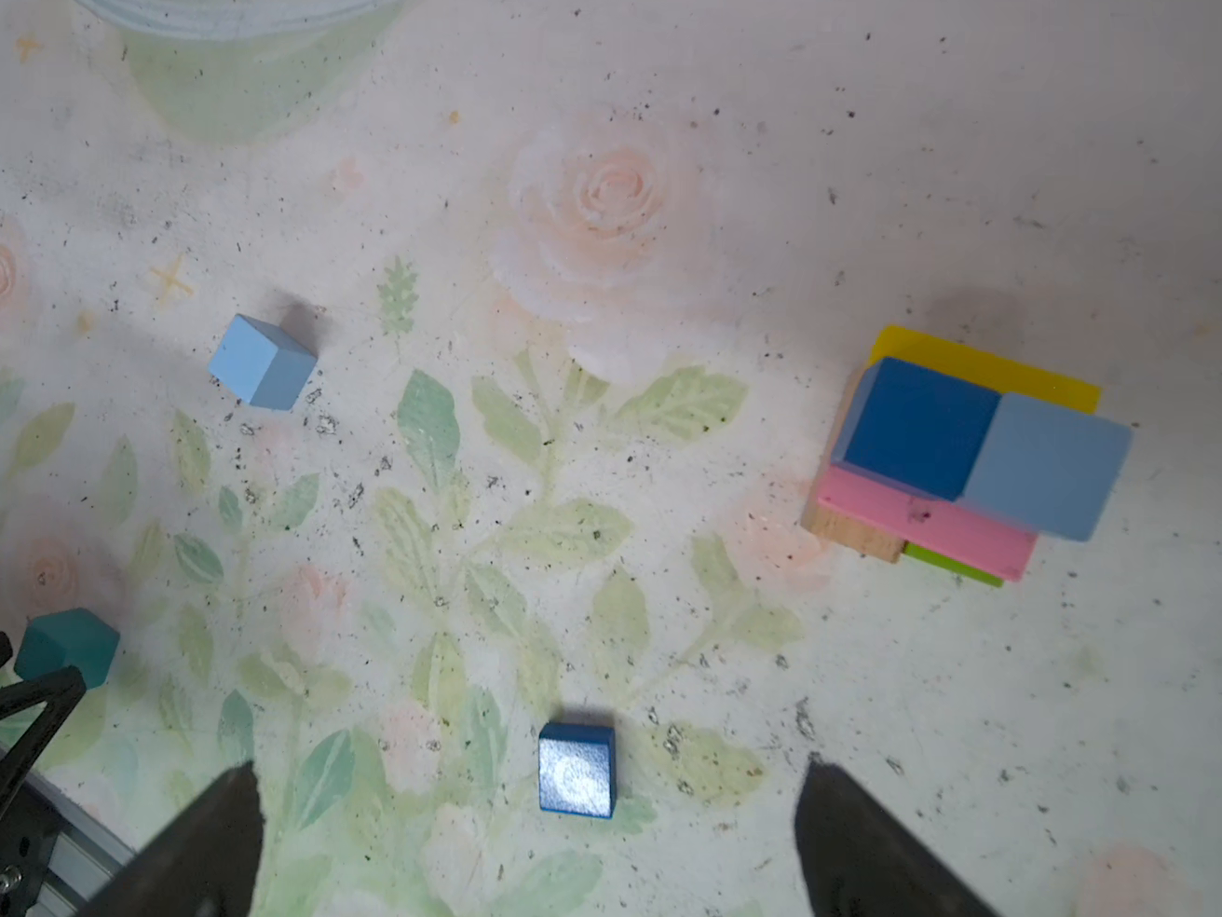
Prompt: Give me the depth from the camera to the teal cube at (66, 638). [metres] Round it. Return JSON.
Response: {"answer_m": 0.33}

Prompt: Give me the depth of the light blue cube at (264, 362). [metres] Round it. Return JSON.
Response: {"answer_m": 0.29}

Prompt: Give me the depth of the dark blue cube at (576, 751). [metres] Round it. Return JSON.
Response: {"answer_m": 0.25}

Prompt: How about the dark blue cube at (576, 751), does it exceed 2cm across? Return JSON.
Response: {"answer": true}

